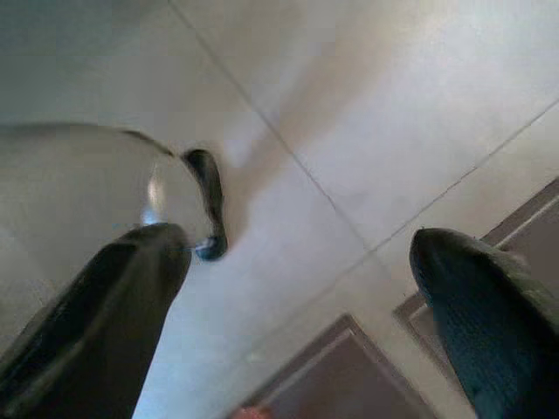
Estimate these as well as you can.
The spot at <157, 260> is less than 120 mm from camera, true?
Yes
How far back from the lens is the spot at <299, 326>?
646 mm
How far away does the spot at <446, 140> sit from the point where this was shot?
598 mm
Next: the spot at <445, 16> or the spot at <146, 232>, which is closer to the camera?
The spot at <146, 232>
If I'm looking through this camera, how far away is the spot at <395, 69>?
582 mm
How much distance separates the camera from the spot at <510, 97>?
584 mm
